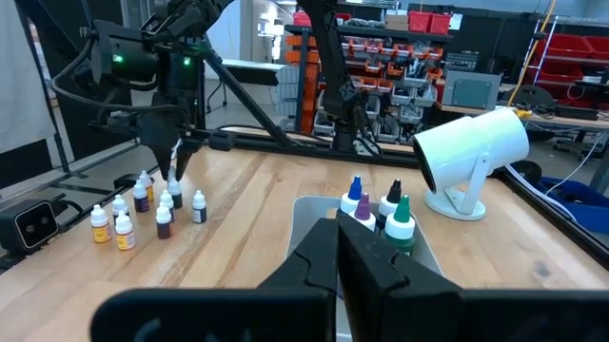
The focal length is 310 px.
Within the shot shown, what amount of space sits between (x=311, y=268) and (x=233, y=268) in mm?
321

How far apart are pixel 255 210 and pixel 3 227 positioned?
29.3cm

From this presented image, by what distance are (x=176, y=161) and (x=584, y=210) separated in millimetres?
2625

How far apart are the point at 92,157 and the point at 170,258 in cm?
271.9

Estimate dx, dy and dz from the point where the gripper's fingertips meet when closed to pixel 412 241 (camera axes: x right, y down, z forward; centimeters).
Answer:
(9.3, 4.9, 19.0)

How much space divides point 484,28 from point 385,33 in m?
2.457

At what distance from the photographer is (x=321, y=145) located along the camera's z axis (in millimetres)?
768

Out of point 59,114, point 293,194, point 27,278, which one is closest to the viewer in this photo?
point 27,278

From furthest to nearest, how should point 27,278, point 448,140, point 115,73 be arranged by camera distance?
point 448,140, point 115,73, point 27,278

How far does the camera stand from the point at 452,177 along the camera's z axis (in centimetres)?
48.7

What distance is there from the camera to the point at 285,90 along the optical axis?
8.723 ft

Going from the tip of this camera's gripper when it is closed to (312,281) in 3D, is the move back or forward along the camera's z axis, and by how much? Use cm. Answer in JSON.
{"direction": "back", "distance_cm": 4.9}

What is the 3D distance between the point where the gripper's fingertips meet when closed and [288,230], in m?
0.343

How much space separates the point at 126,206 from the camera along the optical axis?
0.406m

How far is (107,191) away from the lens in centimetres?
209.8

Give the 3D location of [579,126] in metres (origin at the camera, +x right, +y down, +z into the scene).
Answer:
(1.842, -0.309, 2.051)

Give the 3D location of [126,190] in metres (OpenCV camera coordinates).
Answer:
(-0.302, 0.030, 0.514)

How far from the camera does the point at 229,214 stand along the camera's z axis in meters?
0.472

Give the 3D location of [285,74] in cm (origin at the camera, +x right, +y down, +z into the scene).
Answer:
(-16.9, -83.5, 261.8)

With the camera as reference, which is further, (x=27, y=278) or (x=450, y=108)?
(x=450, y=108)

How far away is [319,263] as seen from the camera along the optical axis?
6.8 centimetres

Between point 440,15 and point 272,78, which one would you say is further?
point 272,78

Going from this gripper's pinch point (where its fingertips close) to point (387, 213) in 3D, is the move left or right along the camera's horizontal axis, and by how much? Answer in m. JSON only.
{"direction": "right", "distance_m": 0.075}

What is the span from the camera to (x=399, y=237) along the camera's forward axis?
293 mm

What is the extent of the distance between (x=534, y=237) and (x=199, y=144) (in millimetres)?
536

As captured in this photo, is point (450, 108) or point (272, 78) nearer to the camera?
point (450, 108)

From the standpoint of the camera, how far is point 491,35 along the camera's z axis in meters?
3.718
